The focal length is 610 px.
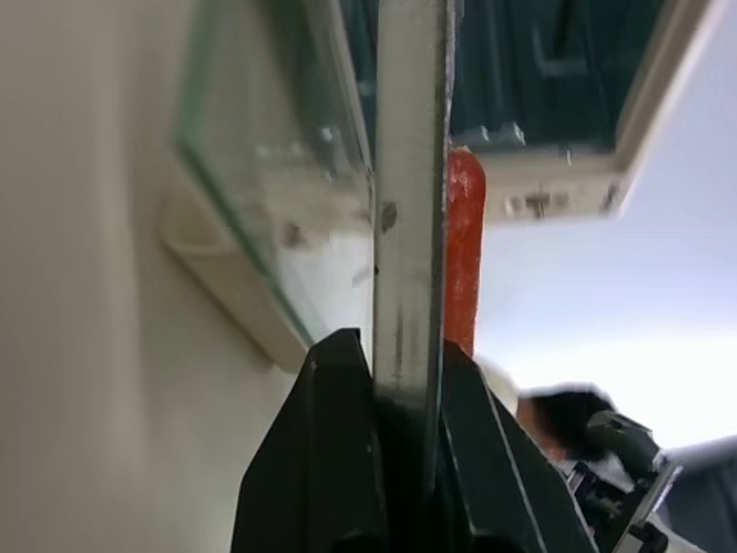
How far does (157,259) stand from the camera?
165 mm

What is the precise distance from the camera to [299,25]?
0.285m

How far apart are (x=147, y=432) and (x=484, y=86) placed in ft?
1.029

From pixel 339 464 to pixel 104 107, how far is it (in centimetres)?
12.0

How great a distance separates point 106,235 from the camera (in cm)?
14.5

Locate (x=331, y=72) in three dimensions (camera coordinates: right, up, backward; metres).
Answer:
(-0.019, 0.105, -0.314)

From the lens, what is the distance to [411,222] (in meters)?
0.062

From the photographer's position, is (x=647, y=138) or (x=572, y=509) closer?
(x=572, y=509)

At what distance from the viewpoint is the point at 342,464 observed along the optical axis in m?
0.060

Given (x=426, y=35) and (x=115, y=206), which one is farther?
(x=115, y=206)

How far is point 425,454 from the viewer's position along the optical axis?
0.063 m

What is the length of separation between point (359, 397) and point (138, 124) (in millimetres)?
120

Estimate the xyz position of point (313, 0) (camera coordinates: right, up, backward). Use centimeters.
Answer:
(-2.5, 12.6, -27.9)

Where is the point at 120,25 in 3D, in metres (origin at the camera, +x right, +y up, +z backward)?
(-0.063, 0.064, -0.151)

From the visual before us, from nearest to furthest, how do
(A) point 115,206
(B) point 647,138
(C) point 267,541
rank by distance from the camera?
(C) point 267,541, (A) point 115,206, (B) point 647,138

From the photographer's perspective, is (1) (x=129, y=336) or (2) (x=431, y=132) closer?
(2) (x=431, y=132)

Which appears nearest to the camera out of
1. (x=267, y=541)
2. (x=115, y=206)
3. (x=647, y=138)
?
(x=267, y=541)

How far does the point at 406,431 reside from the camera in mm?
64

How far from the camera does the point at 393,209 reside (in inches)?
2.50

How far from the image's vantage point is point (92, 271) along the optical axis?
0.140m

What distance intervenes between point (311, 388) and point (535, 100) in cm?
35.5

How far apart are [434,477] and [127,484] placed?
0.115 meters

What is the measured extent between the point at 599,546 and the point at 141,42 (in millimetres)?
296
